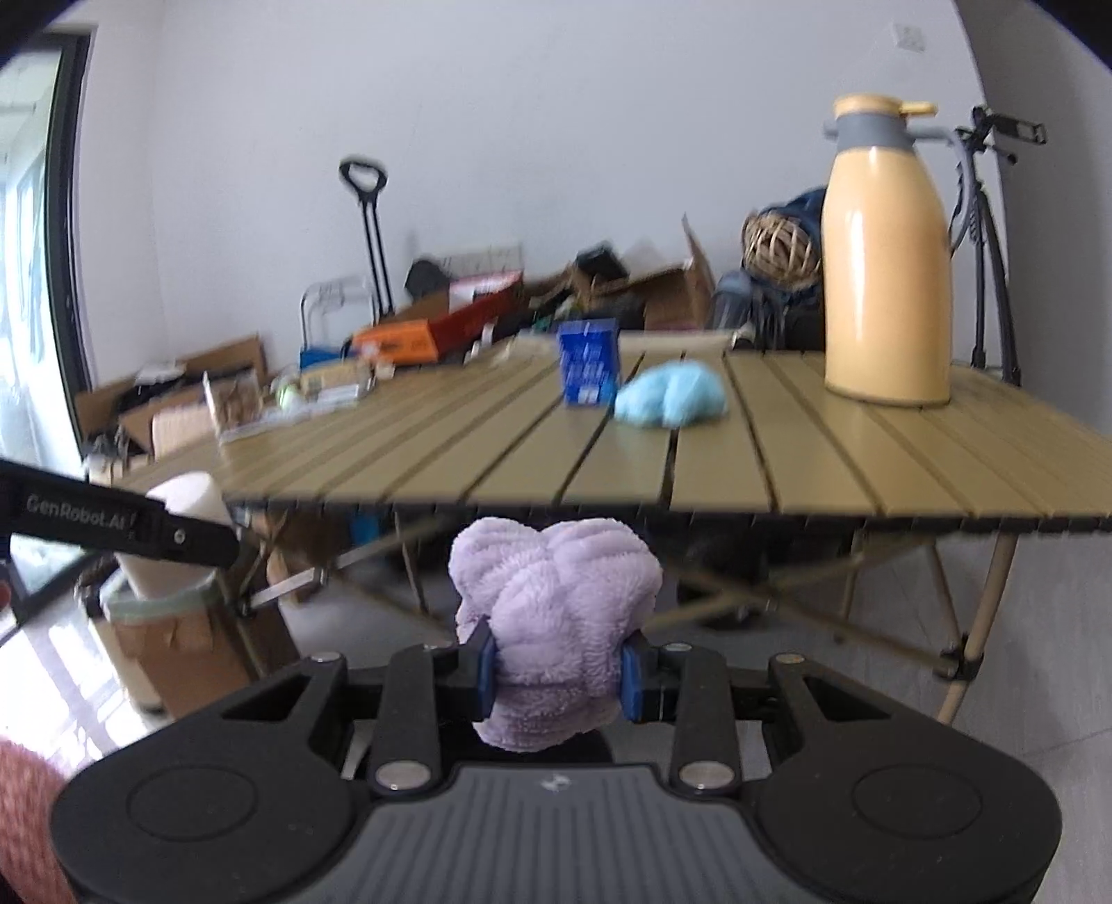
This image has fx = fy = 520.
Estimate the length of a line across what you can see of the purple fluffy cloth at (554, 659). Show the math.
Actual size ≈ 6.0 cm
Opposite edges: (554, 745), (556, 523)
Size in the image = √((556 - 554)² + (745 - 523)²) = 222 px
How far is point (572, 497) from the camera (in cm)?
28.4
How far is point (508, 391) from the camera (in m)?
0.590
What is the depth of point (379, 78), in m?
1.113
